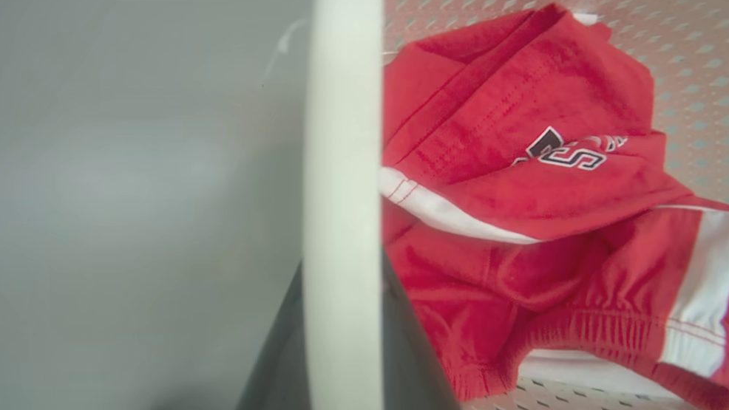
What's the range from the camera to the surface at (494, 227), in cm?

17.0

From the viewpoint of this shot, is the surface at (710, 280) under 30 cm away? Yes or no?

yes

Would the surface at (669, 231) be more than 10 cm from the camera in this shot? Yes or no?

yes

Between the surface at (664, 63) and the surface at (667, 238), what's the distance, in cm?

14.3

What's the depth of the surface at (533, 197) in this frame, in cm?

17.4

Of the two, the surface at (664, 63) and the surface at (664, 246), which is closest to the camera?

surface at (664, 246)

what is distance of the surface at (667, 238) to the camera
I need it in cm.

16.0

